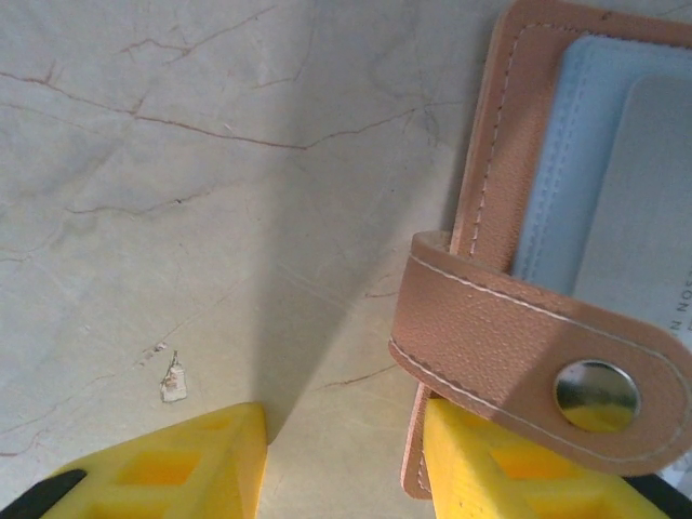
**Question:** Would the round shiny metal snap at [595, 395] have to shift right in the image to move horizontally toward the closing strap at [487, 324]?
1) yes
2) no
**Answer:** 2)

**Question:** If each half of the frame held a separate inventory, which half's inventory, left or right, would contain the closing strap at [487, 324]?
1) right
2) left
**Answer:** 1)

